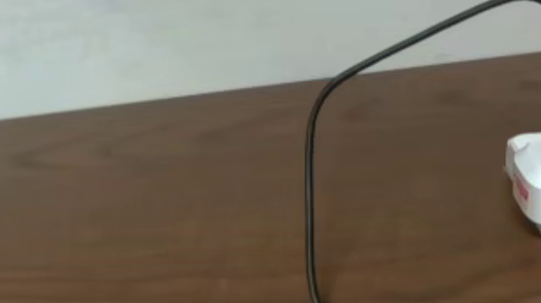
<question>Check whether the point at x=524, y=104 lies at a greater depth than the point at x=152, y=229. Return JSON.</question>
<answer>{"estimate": true}</answer>
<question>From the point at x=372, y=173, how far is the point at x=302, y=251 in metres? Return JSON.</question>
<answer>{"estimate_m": 0.103}</answer>
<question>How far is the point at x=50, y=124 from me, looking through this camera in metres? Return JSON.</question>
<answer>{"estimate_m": 0.648}</answer>
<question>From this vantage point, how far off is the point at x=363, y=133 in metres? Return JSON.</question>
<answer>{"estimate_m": 0.513}</answer>
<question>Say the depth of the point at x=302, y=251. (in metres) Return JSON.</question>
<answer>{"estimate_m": 0.386}</answer>
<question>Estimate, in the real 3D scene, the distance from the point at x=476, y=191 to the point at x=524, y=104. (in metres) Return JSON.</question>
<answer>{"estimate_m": 0.142}</answer>
